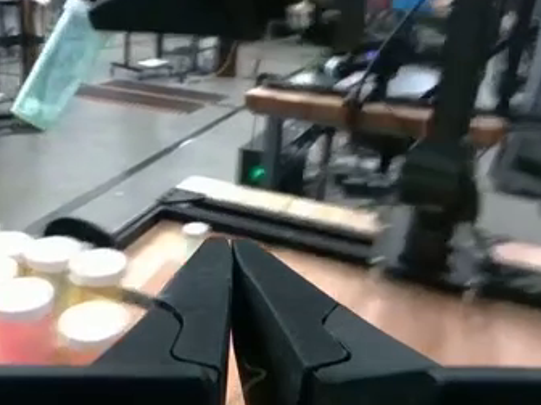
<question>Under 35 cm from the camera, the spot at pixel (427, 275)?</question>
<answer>No.</answer>
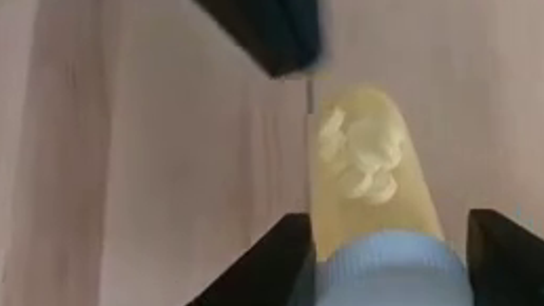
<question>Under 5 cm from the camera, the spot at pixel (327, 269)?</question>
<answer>No.</answer>
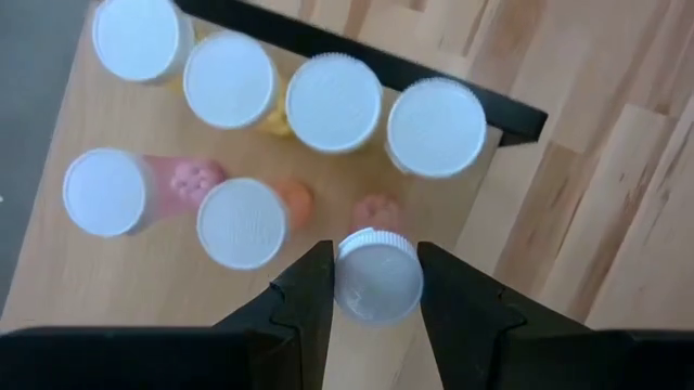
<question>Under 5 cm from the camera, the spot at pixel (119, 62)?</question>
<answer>No.</answer>
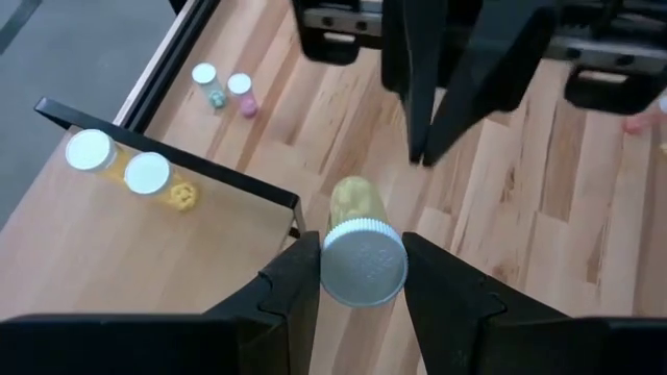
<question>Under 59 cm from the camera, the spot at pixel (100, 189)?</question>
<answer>Yes.</answer>
